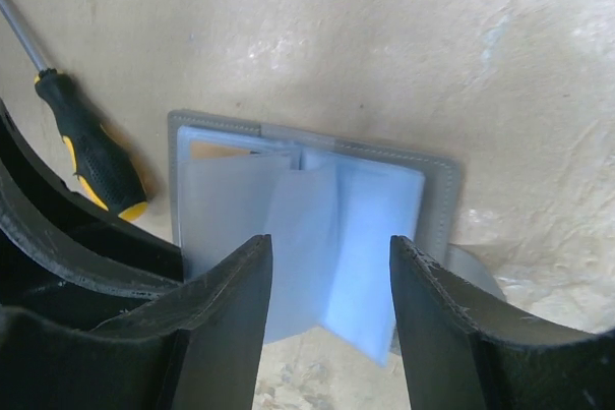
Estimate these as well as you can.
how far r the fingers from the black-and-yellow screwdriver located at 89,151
around 6.9 in
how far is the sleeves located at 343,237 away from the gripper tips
around 2.7 in
